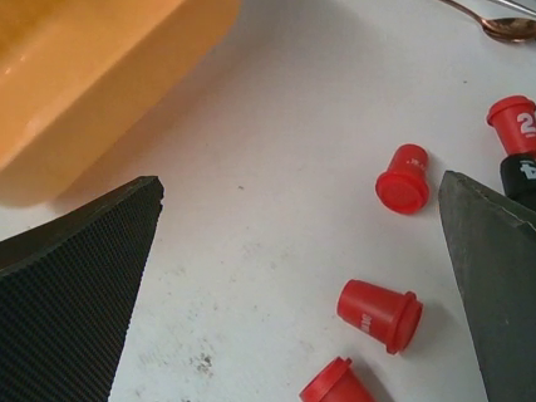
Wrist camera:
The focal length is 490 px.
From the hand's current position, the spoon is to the right.
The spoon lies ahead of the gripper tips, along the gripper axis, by 27 cm.
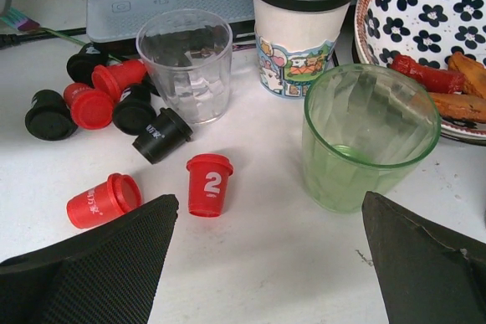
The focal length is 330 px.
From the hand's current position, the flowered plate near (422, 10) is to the right.
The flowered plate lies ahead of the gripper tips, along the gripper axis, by 25 cm.
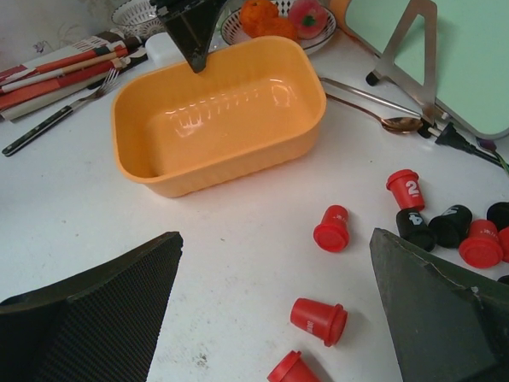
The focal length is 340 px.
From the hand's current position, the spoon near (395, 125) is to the right.
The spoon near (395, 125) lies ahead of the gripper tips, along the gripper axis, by 28 cm.
